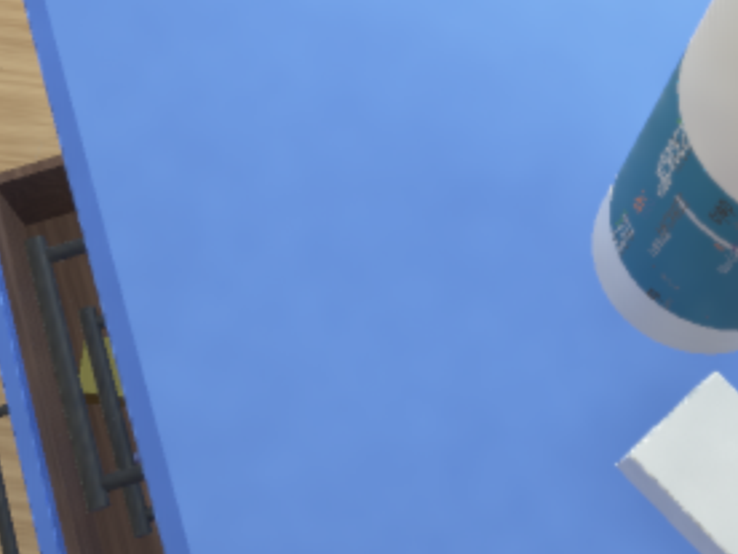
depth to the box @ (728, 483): 50 centimetres.
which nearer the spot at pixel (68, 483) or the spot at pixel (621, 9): The spot at pixel (621, 9).
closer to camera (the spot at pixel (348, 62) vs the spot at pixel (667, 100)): The spot at pixel (667, 100).
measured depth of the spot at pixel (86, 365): 90 centimetres.
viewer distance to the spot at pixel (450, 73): 58 centimetres.
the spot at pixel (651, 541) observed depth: 52 centimetres.
